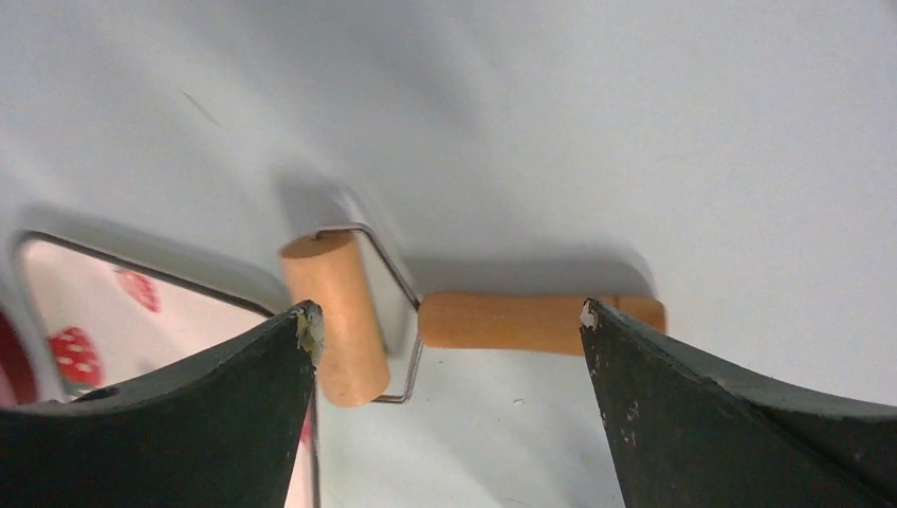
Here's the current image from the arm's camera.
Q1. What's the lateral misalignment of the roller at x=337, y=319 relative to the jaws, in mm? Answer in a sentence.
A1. The left-right offset of the roller at x=337, y=319 with respect to the end effector is 59 mm to the left.

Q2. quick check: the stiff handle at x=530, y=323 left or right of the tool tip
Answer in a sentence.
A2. From the hand's current position, the stiff handle at x=530, y=323 is to the right.

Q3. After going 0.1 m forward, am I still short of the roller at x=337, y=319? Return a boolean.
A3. false

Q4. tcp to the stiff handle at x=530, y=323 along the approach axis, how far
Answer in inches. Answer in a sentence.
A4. In the pointing direction, the distance still to close between the jaws and the stiff handle at x=530, y=323 is 1.1 in.

